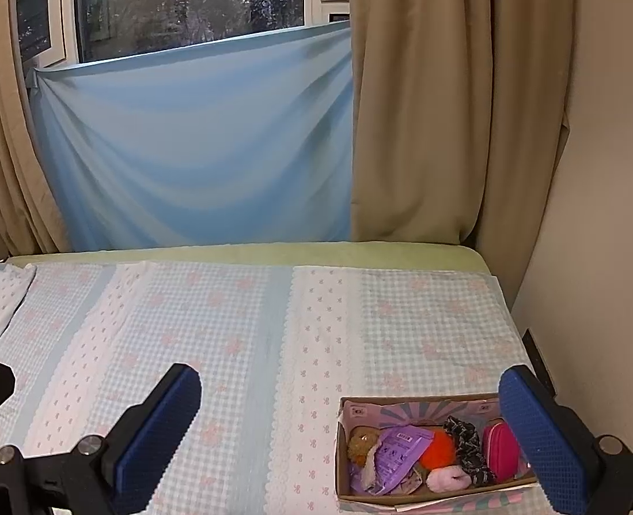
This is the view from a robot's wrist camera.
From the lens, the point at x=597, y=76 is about 48.4 centimeters away.
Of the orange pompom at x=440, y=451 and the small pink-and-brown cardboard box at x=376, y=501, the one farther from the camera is the orange pompom.
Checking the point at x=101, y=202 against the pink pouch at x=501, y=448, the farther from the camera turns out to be the point at x=101, y=202.
